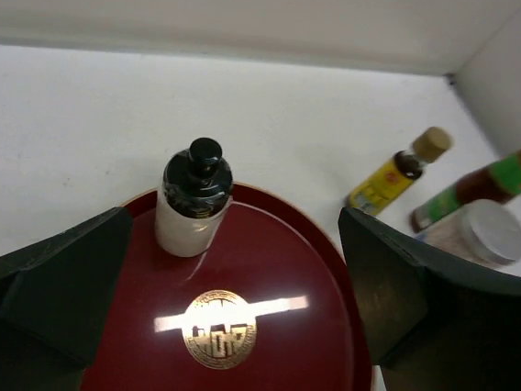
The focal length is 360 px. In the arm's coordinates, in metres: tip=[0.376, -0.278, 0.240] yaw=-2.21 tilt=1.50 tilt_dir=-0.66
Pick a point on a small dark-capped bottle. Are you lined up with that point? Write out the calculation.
Small dark-capped bottle: at (197, 182)
Spot straight below the gripper: (169, 330)
Offset right in the image ≈ -0.002 m
Offset up in the image ≈ 0.085 m
Image right, in the arm's axes = (cos(yaw), sin(yaw)) = (cos(-2.21), sin(-2.21)) = (-0.597, -0.803)
Image up, in the arm's axes = (-sin(yaw), cos(yaw)) = (0.803, -0.597)
Move = offset right × image right + offset up × image up = -0.002 × (-0.597, -0.803) + 0.085 × (0.803, -0.597) = (0.069, -0.049) m
Target = tip + move = (0.376, -0.278) + (0.069, -0.049) = (0.445, -0.327) m
Length of the move = √(0.069² + (-0.049)²) = 0.085 m
Lined up (within 0.02 m)? 0.085 ≥ 0.02, so no
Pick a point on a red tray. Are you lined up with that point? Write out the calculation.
Red tray: at (256, 313)
Spot straight below the gripper: (169, 330)
Offset right in the image ≈ 0.083 m
Offset up in the image ≈ 0.021 m
Image right, in the arm's axes = (cos(yaw), sin(yaw)) = (cos(-2.21), sin(-2.21)) = (-0.597, -0.803)
Image up, in the arm's axes = (-sin(yaw), cos(yaw)) = (0.803, -0.597)
Move = offset right × image right + offset up × image up = 0.083 × (-0.597, -0.803) + 0.021 × (0.803, -0.597) = (-0.033, -0.079) m
Target = tip + move = (0.376, -0.278) + (-0.033, -0.079) = (0.343, -0.357) m
Length of the move = √((-0.033)² + (-0.079)²) = 0.086 m
Lined up (within 0.02 m)? 0.086 ≥ 0.02, so no
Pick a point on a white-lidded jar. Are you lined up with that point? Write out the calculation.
White-lidded jar: at (482, 234)
Spot straight below the gripper: (169, 330)
Offset right in the image ≈ 0.236 m
Offset up in the image ≈ 0.058 m
Image right, in the arm's axes = (cos(yaw), sin(yaw)) = (cos(-2.21), sin(-2.21)) = (-0.597, -0.803)
Image up, in the arm's axes = (-sin(yaw), cos(yaw)) = (0.803, -0.597)
Move = offset right × image right + offset up × image up = 0.236 × (-0.597, -0.803) + 0.058 × (0.803, -0.597) = (-0.094, -0.224) m
Target = tip + move = (0.376, -0.278) + (-0.094, -0.224) = (0.282, -0.502) m
Length of the move = √((-0.094)² + (-0.224)²) = 0.243 m
Lined up (within 0.02 m)? 0.243 ≥ 0.02, so no
